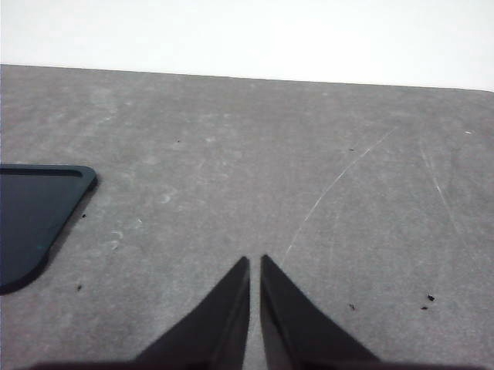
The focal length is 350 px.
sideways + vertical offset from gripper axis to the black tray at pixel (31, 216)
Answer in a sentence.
Move 19.7 cm to the left and 6.6 cm down.
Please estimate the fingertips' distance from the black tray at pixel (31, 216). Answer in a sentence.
I'd put it at 27.1 cm.
